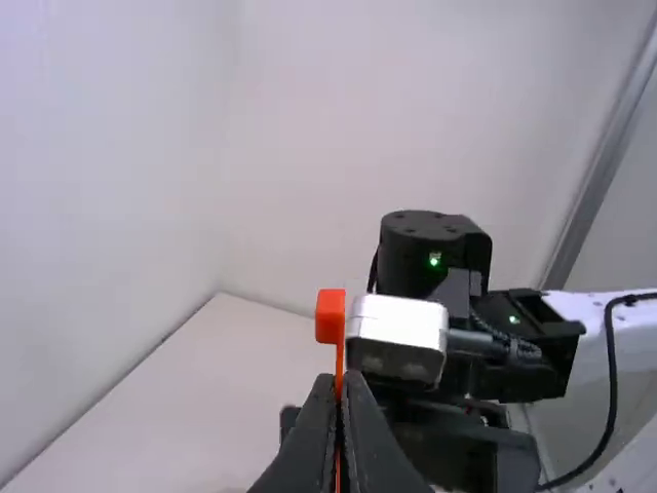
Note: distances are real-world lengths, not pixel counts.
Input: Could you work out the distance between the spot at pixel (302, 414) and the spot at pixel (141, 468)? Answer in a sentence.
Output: I'd say 0.658 metres.
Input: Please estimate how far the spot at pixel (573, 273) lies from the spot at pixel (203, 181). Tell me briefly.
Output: Just about 0.834 metres.
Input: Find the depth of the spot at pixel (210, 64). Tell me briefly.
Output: Looks like 0.807 metres.
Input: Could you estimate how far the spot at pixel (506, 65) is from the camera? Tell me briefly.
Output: Approximately 0.777 metres.
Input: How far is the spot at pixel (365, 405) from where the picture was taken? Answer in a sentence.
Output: It's roughly 0.075 metres from the lens.
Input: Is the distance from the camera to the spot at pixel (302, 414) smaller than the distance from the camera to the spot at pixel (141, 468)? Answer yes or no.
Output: Yes.
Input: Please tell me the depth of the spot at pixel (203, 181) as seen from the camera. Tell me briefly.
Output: About 0.890 metres from the camera.
